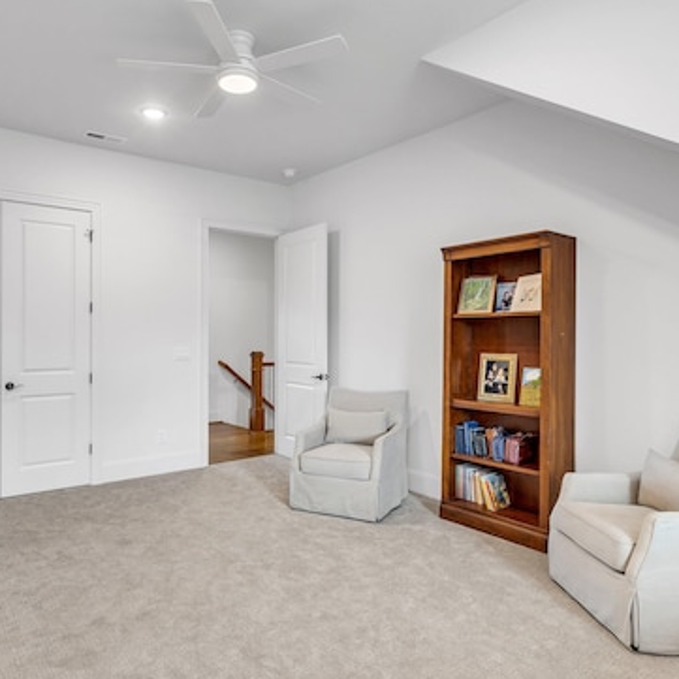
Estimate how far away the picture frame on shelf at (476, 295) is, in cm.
360.7
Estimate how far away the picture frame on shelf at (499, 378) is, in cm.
357.3
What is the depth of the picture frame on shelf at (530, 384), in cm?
338.1
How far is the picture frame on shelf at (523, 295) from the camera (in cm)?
332.4
